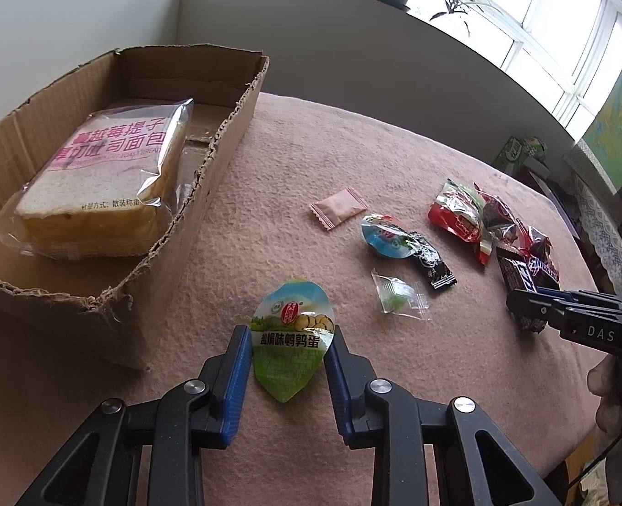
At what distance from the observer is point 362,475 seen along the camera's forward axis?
9.5 centimetres

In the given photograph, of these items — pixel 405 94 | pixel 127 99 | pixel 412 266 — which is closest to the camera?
pixel 412 266

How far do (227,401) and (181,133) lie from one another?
0.141 metres

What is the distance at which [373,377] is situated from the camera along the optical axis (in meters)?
0.084

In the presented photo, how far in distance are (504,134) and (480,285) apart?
0.942m

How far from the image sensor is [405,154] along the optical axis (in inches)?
11.45

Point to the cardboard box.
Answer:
[41,298]

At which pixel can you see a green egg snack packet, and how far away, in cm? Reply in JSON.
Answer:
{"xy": [291, 346], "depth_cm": 10.8}

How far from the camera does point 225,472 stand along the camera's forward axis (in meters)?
0.082

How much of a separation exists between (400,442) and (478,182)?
0.368m

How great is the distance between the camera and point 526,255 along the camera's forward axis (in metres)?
0.228

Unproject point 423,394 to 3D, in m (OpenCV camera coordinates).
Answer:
(0.061, 0.074, 0.128)

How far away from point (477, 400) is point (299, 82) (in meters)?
0.774

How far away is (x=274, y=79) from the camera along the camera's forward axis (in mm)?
650

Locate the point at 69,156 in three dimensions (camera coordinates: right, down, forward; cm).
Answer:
(-13.4, -5.7, 10.9)

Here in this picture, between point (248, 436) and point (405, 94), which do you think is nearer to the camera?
point (248, 436)

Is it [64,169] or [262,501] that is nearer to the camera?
[262,501]

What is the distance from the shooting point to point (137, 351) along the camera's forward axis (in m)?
0.079

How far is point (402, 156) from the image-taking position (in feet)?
0.938
